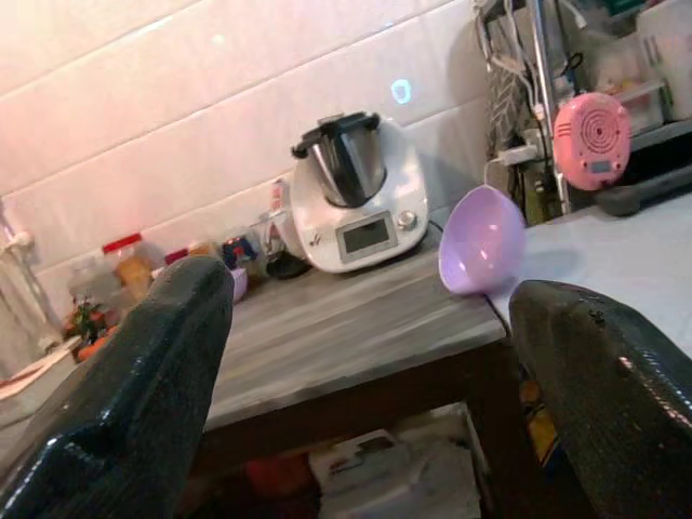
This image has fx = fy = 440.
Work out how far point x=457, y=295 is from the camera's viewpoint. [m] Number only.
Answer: 0.585
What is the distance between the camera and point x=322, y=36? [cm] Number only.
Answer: 105.3
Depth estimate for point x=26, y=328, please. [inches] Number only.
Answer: 49.3
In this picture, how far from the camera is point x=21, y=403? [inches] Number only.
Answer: 30.8
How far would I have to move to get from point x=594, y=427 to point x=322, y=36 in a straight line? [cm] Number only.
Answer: 113.5
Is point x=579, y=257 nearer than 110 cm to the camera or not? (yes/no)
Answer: yes
